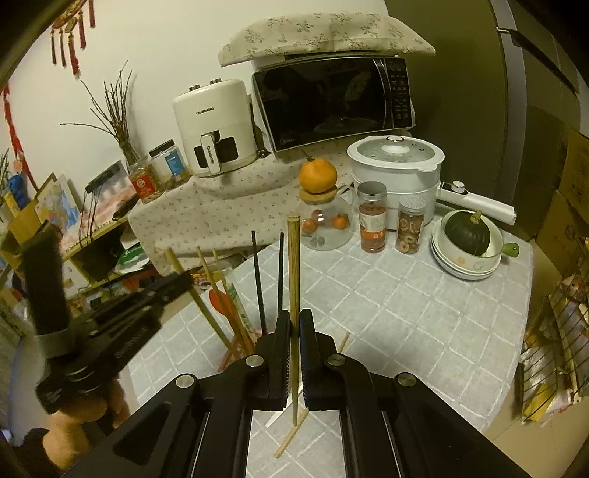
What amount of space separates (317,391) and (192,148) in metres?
0.717

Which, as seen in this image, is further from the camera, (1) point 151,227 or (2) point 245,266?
(1) point 151,227

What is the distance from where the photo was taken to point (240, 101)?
545mm

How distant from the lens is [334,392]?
6.6cm

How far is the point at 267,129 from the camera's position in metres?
0.542

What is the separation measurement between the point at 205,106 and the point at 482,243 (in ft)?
2.436

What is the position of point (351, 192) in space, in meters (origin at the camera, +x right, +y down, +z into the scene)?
(0.172, -0.207, 0.667)

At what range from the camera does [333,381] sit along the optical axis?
0.071m

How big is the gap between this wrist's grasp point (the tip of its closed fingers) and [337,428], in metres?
0.250

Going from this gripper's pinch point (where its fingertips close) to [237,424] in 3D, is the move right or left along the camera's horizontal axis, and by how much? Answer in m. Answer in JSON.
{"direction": "left", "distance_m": 0.017}

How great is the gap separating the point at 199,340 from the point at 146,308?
31.4cm

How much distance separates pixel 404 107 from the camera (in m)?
0.517

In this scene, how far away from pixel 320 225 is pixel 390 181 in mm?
177

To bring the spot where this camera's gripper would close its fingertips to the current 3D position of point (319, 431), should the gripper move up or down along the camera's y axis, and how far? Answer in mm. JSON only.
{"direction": "down", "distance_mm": 214}

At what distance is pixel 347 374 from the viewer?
70mm

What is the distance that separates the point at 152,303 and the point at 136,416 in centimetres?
12.7

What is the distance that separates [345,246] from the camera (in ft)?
1.691

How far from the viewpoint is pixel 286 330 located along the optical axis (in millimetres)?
101

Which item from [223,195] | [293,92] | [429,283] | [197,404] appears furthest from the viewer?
[223,195]

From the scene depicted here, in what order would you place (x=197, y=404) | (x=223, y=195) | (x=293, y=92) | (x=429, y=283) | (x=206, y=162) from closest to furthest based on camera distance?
(x=197, y=404)
(x=429, y=283)
(x=293, y=92)
(x=206, y=162)
(x=223, y=195)

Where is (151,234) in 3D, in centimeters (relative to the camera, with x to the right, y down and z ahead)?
(-52.3, -8.9, 69.6)

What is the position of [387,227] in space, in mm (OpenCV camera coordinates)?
(212, -72, 491)

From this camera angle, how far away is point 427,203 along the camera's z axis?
1.425ft

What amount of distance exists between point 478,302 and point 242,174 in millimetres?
696

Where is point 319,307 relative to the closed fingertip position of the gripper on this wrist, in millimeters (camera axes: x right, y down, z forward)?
(43, 55, 287)

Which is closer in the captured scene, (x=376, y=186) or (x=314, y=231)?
(x=376, y=186)

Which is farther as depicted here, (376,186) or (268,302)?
(268,302)
